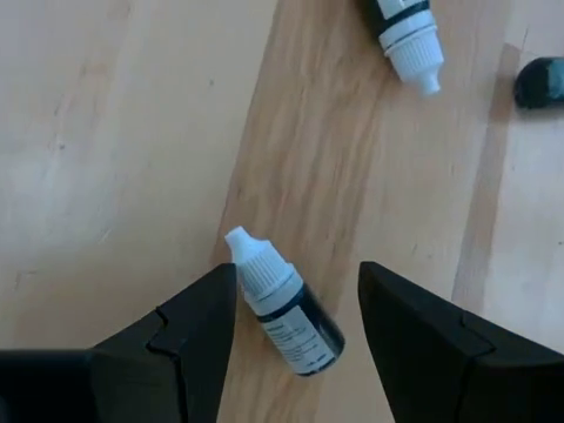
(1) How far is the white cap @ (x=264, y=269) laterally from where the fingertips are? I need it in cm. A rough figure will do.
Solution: left: 1 cm
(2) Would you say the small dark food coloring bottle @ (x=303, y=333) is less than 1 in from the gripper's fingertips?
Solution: yes
